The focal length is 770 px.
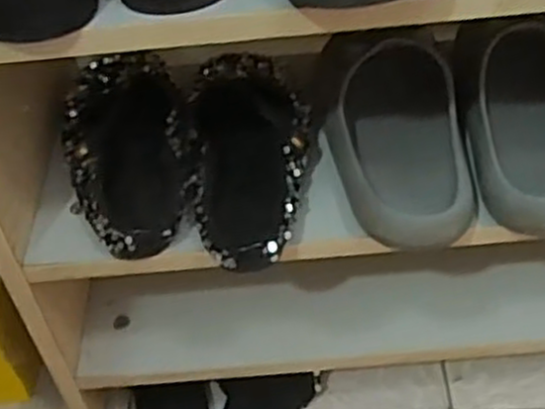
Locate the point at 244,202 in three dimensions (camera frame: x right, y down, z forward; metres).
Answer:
(-0.020, -0.001, 0.531)

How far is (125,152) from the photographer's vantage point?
57.3 cm

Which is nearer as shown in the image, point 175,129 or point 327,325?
point 175,129

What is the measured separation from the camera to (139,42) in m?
0.434

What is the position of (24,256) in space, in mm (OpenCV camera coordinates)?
(-178, 38, 549)

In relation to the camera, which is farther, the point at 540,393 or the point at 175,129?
the point at 540,393

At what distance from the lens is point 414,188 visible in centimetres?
54.4

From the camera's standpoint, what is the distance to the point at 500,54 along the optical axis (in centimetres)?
67.7

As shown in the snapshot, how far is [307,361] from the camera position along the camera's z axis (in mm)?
691

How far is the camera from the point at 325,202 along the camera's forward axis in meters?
0.572

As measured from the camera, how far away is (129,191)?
552 millimetres

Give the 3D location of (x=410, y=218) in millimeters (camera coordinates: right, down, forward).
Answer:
(93, 9, 512)

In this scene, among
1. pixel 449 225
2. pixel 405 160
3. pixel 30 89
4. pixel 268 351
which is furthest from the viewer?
pixel 268 351

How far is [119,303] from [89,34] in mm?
329

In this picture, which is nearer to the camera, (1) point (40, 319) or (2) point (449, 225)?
(2) point (449, 225)

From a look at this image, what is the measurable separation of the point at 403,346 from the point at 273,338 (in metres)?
0.123

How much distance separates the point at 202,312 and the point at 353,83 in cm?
23.3

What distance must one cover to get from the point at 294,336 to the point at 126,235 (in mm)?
225

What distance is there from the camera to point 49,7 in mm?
412

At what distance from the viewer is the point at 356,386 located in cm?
73.5

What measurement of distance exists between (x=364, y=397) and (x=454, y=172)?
0.907 ft

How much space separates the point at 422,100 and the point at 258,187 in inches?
5.93

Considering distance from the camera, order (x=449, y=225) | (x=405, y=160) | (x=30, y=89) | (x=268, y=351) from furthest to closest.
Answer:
(x=268, y=351) > (x=30, y=89) > (x=405, y=160) > (x=449, y=225)
